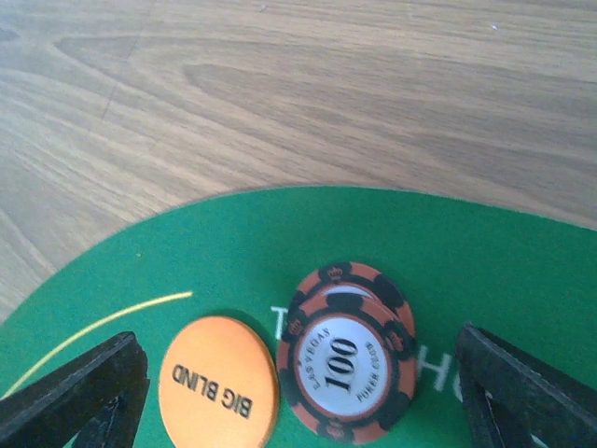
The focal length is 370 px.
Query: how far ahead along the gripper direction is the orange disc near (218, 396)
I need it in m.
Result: 0.013 m from the fingertips.
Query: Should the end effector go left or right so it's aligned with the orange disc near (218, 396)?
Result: It's left for the orange disc near (218, 396).
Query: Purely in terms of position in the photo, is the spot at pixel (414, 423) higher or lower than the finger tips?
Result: The spot at pixel (414, 423) is lower in the photo.
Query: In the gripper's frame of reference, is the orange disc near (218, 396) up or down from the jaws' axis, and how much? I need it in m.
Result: Move the gripper 0.034 m down.
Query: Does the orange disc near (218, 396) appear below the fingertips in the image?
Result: Yes.
